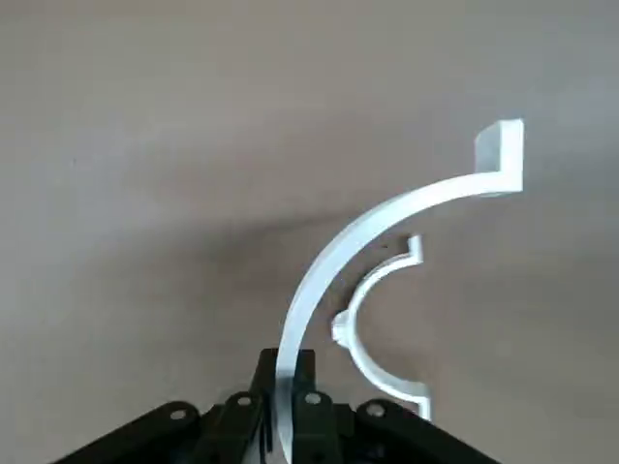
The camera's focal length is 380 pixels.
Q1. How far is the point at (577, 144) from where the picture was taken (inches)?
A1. 9.8 in

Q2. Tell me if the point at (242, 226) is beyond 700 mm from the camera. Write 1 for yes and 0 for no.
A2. 0

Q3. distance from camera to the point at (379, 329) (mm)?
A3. 282 mm

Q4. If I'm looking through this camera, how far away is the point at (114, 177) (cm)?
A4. 29.7 cm

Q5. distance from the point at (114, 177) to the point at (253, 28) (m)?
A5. 0.157 m

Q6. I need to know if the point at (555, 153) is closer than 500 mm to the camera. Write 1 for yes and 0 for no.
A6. 1

